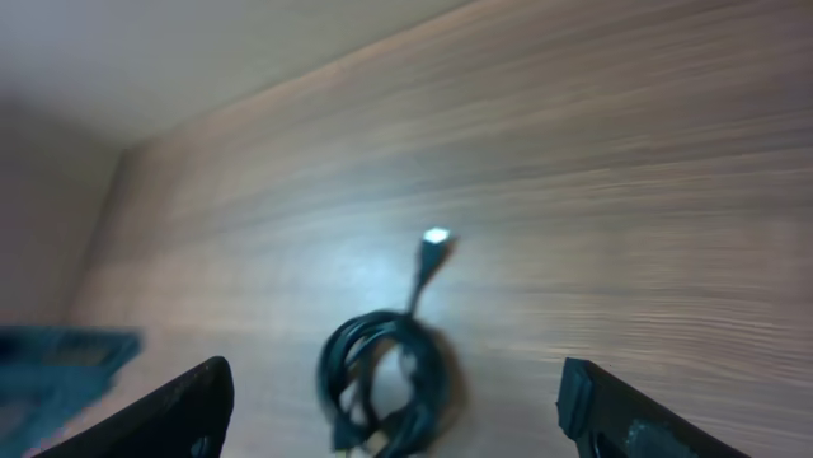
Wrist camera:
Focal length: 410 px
Given the gripper's current pointing direction, how far ahead of the fingertips is the coil at x=388, y=375? I need it in metres.
Answer:
Around 0.213 m forward.
How should I move, left or right, to get my gripper in line with the coil at x=388, y=375?
Answer:
I'm going with left.
